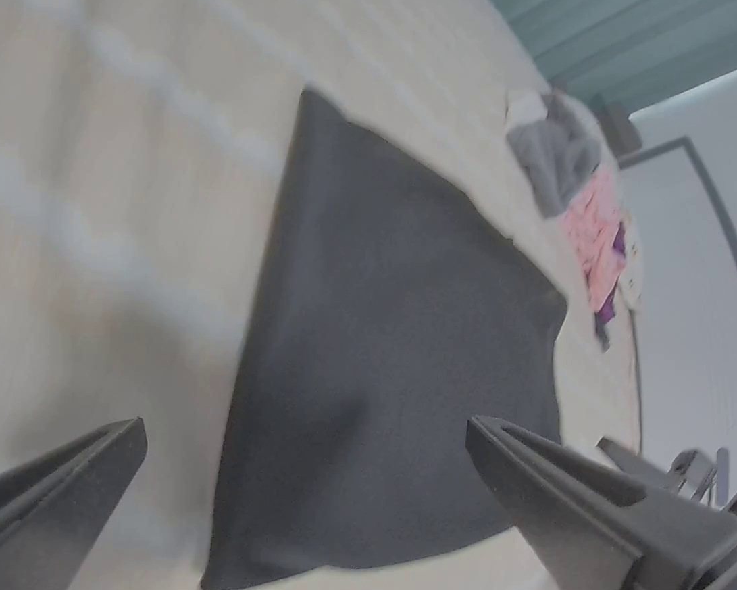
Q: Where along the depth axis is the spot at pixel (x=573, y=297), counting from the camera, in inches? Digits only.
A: 20.8
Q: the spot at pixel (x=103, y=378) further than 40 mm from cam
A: yes
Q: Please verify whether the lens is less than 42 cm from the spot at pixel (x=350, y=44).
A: yes
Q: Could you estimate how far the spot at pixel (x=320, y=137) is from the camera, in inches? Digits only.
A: 6.5
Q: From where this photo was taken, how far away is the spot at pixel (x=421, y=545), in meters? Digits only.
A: 0.177
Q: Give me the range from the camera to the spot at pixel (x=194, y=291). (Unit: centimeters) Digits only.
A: 11.8
